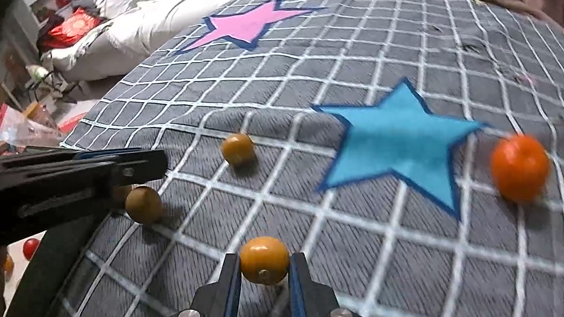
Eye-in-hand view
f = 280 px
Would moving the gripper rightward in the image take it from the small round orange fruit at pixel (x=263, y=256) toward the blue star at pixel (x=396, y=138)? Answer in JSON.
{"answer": "yes"}
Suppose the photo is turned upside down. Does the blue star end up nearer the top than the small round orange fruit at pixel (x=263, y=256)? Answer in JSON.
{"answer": "no"}
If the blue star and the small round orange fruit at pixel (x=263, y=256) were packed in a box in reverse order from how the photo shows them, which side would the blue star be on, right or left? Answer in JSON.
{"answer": "left"}
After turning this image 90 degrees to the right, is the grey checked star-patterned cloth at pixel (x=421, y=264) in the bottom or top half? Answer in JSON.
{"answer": "bottom"}
